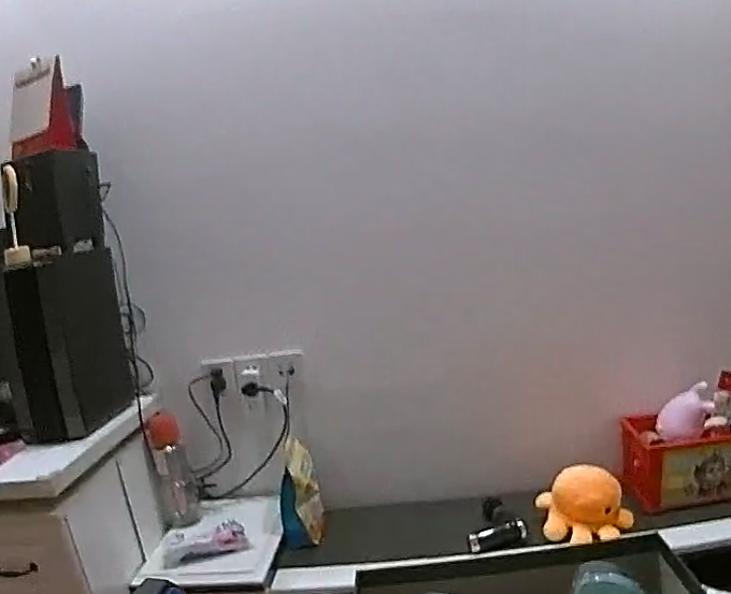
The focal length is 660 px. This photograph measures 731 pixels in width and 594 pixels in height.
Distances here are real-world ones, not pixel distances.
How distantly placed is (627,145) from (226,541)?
1.238 meters

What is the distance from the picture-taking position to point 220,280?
1.515 m

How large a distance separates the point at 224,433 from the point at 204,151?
0.660 metres

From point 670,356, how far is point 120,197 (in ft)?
4.486

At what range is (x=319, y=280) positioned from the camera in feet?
4.917

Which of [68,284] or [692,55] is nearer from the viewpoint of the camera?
[68,284]

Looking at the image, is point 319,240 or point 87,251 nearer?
point 87,251

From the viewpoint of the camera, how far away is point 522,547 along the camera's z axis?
3.974ft

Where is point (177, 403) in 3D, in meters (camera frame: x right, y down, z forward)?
(-0.458, 0.244, 1.546)

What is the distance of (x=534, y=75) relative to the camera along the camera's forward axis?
55.68 inches

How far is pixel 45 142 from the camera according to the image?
4.111ft

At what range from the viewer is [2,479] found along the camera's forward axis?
40.74 inches

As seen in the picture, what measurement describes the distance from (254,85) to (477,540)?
3.623 ft

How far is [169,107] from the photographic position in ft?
4.863

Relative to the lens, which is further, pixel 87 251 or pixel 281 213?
pixel 281 213

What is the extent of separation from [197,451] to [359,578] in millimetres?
1098

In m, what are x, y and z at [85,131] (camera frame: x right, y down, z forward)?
(-0.696, -0.422, 1.505)

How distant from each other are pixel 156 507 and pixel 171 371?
0.326 meters

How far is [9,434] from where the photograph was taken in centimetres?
128.6

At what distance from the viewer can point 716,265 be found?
142.5 centimetres

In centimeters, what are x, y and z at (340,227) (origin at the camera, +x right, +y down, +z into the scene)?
(-5.8, -15.7, 148.2)
